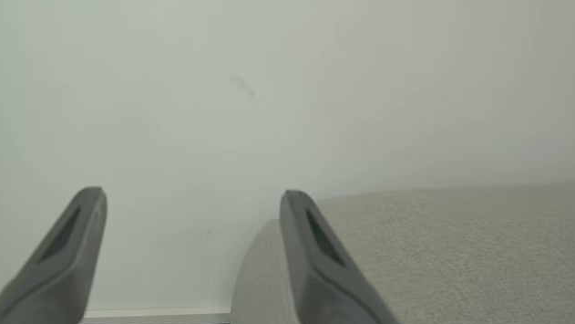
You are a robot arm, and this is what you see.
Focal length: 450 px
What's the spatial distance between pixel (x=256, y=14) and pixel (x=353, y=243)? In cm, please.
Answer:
29 cm.
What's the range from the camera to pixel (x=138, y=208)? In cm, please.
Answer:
61 cm.
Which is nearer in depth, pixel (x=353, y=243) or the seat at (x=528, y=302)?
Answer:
The seat at (x=528, y=302).
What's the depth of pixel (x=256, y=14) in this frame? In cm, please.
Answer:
53 cm.
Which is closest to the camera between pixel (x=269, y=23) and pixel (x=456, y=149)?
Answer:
Pixel (x=269, y=23).
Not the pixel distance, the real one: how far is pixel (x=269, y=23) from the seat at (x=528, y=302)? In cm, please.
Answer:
38 cm.
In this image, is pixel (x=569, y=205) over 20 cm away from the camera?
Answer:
Yes.
